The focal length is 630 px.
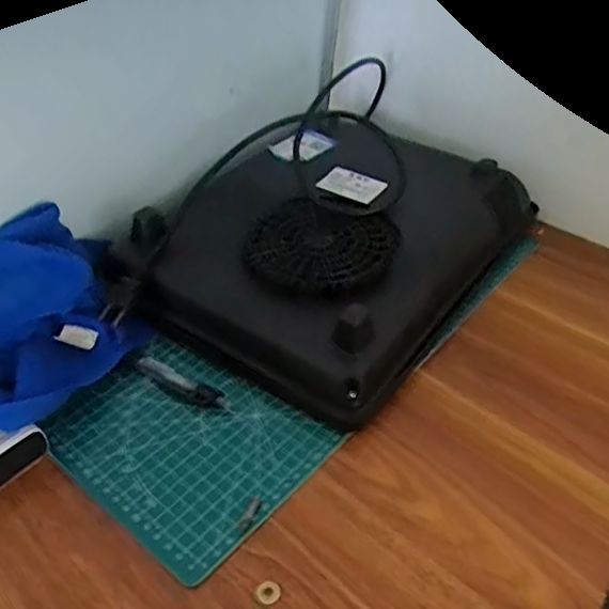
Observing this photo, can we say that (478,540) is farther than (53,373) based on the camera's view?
No

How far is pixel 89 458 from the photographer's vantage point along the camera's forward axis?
41.4 cm

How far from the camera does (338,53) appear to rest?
702 mm

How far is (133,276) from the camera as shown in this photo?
0.489m

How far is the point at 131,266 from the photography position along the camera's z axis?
49.3 cm

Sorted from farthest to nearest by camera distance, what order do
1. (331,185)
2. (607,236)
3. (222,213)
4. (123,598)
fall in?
(607,236), (331,185), (222,213), (123,598)

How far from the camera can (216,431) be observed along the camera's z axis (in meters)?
0.430

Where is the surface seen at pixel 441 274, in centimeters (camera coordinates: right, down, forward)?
(11.3, -2.5, 51.9)

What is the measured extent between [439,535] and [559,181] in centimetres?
46.0

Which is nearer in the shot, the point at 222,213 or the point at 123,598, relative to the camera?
the point at 123,598

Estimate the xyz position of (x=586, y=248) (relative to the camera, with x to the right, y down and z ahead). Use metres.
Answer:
(0.283, -0.056, 0.631)

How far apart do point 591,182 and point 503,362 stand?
0.323 meters

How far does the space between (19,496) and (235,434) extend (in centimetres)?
14.1

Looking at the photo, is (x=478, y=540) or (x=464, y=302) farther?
(x=464, y=302)

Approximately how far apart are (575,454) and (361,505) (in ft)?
0.484

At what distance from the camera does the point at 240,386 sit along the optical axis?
18.22 inches

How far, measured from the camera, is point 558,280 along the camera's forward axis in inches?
22.31

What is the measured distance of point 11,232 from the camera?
0.485 metres

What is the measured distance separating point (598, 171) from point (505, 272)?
0.761 ft

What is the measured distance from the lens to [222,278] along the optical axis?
19.50 inches

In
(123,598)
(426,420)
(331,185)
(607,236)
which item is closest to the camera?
(123,598)

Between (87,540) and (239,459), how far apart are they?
0.335ft

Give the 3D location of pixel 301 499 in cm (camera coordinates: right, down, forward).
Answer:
(-0.2, 12.1, 38.9)
